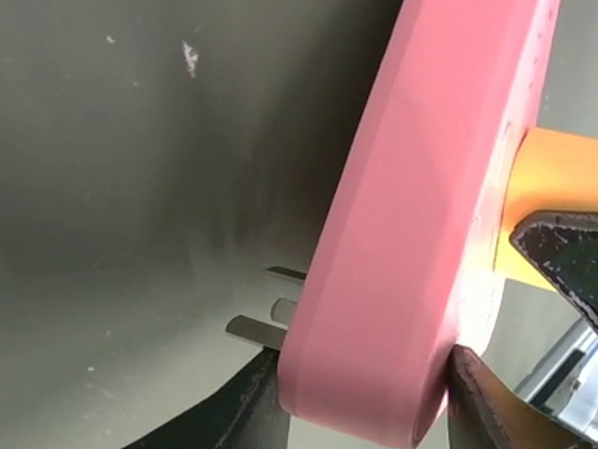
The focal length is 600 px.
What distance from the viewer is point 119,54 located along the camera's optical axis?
0.111 m

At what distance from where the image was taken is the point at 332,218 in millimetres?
129

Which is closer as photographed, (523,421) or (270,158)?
(523,421)

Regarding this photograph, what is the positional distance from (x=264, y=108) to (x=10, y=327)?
69 millimetres

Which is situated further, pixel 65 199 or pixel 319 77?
pixel 319 77

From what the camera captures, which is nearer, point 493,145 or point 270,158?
point 493,145

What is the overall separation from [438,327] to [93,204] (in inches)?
2.79

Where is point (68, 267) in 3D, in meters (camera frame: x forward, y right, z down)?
(0.121, -0.044, 0.009)

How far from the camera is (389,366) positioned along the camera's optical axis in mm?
116

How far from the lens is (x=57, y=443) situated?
0.447 feet

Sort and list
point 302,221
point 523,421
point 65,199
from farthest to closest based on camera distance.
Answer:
point 302,221, point 65,199, point 523,421

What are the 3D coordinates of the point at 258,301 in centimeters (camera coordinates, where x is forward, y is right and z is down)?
(16.7, -1.1, 2.1)

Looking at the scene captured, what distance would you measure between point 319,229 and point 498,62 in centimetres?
6.8

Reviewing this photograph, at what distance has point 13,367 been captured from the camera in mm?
121

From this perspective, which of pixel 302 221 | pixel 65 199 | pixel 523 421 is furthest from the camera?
pixel 302 221

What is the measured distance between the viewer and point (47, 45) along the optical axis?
102 mm

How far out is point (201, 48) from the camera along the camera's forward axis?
12.3 centimetres

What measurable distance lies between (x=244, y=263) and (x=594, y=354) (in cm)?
52.1

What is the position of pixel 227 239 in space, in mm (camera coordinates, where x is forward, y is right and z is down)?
(149, -17, 4)

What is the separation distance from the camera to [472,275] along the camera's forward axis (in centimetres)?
13.5

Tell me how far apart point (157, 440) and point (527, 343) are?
358mm

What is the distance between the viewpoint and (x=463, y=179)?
124 mm

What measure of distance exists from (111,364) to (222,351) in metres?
0.034
